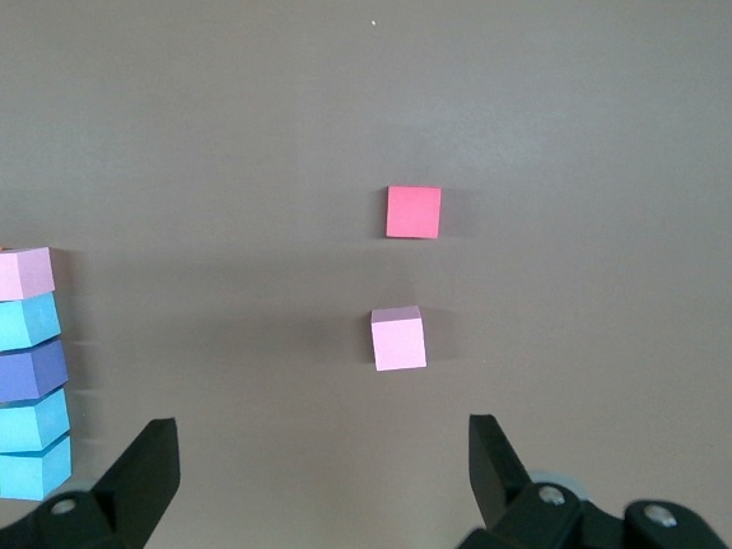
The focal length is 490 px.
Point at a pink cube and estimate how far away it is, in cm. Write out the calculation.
Position in the image: (397, 333)
Edges: (395, 309), (401, 368)
Apparent span = sqrt((401 - 395)^2 + (368 - 309)^2) = 59 px
Physical span: about 7.3 cm
Distance = focal length * physical span / apparent span = 490 * 7.3 / 59 = 60.6 cm
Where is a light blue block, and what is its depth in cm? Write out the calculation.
Position in the image: (27, 424)
Edges: (25, 400), (38, 450)
Apparent span = sqrt((38 - 25)^2 + (450 - 400)^2) = 52 px
Physical span: about 6.6 cm
Distance = focal length * physical span / apparent span = 490 * 6.6 / 52 = 62.2 cm
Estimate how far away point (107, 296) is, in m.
0.669
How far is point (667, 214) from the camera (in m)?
0.608
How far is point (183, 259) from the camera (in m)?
0.655
